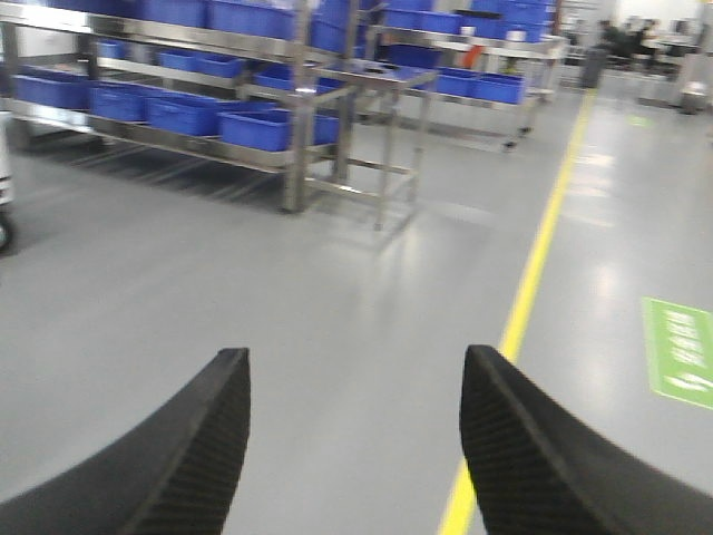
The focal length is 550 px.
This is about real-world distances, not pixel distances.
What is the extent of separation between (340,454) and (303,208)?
1818 millimetres

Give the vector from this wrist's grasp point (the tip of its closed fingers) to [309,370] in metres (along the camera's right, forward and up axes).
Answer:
(-0.155, 1.691, -0.368)

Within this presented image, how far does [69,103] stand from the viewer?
337.8 centimetres

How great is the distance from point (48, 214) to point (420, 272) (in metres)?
1.869

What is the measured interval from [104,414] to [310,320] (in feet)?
2.537

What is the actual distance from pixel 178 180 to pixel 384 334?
1970 millimetres

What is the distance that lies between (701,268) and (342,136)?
211.6 centimetres

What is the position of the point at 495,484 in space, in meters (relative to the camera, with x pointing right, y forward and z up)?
(0.025, 0.100, -0.042)

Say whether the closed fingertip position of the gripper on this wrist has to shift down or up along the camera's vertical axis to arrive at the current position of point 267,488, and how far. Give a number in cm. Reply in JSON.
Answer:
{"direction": "down", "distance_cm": 56.2}

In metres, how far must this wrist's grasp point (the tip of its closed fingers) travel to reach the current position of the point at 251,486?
1.396

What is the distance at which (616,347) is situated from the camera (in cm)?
211.0

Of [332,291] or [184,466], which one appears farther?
[332,291]

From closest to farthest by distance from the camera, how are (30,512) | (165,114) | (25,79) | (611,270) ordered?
(30,512), (611,270), (165,114), (25,79)

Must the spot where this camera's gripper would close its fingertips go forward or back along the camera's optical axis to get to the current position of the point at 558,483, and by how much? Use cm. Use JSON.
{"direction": "back", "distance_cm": 4.7}

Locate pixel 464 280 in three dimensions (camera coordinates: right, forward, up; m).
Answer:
(0.488, 2.496, -0.139)

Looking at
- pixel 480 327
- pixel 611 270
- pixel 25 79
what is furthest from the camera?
pixel 25 79

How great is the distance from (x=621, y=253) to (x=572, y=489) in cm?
320.2

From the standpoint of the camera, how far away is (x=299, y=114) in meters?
2.824

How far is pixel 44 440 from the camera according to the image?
1.446m

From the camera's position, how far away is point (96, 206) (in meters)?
2.912

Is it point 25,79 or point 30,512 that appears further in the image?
point 25,79

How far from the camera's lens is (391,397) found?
1.727 m

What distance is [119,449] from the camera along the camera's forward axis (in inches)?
3.02

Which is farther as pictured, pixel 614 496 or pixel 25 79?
pixel 25 79

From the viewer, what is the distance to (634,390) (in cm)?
187.5

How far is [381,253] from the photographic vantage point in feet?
8.782

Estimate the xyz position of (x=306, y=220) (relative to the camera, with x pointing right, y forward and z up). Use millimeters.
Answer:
(-268, 2991, 162)
